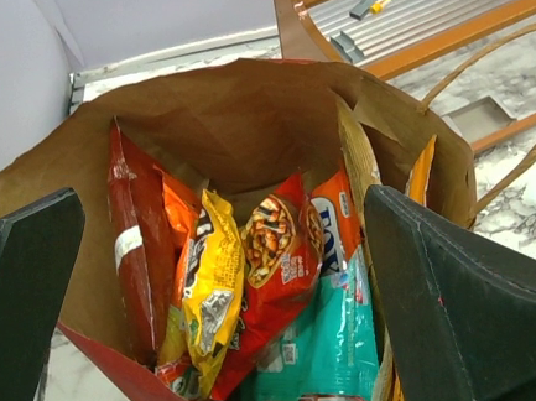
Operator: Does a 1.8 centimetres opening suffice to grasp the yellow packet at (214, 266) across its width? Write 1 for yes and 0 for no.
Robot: 0
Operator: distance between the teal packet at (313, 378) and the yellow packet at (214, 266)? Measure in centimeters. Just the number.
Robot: 8.6
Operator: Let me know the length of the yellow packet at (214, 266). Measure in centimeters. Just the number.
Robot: 12.4
